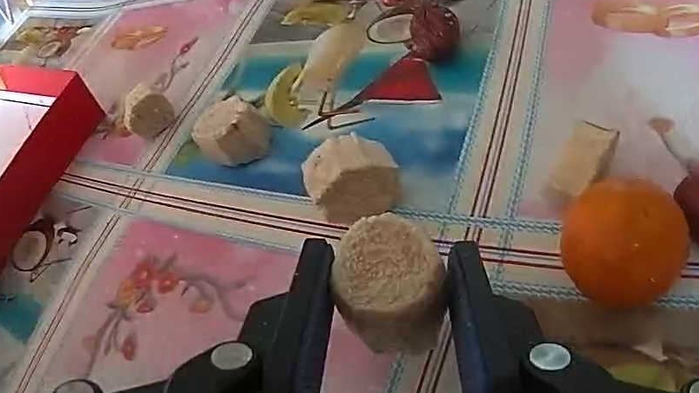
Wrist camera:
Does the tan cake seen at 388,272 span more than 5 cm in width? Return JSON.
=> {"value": false}
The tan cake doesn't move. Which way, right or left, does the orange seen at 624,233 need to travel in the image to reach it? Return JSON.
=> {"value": "left"}
